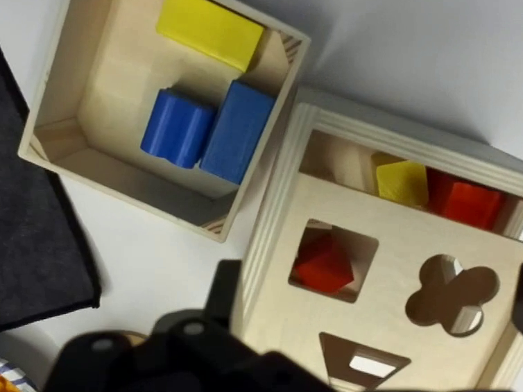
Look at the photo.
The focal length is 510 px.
Q1. If you pan a magnifier upward starting at the photo's bottom edge, which of the yellow block near (198,23) or the red block near (463,202) does it pass over first?
A1. the red block

Q2. A person stands in front of the camera, facing it. Which of their hands, left or right, is nearer to the blue block near (179,123)?
A2. right

Q3. After the wrist spins the camera half a turn around its viewing axis, where would the red block near (463,202) be relative to the yellow block near (198,23): right or left?
A3. left

Q4. If a detector's box for the red block near (463,202) landed squarely on the yellow block near (198,23), is the box displaced to the left or right of where it belongs?
A4. left

Q5. Suppose the blue block near (179,123) gets bumped rightward in the photo. Does that move it toward the centre?
A5. yes

Q6. In a Cartesian frame with y pointing up over the image, would subtracting the y of the red block near (463,202) from the y of the yellow block near (198,23) give a negative or positive number?
A6. positive

